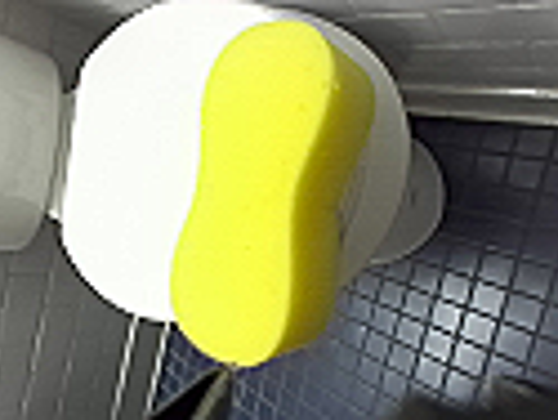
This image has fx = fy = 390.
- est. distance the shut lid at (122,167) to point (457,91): 50.2 centimeters
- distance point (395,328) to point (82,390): 83.3 centimeters
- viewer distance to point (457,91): 59.2 centimeters
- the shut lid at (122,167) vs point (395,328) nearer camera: The shut lid at (122,167)
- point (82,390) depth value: 102.9 centimeters
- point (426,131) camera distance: 70.5 centimeters
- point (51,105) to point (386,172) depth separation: 24.4 centimeters
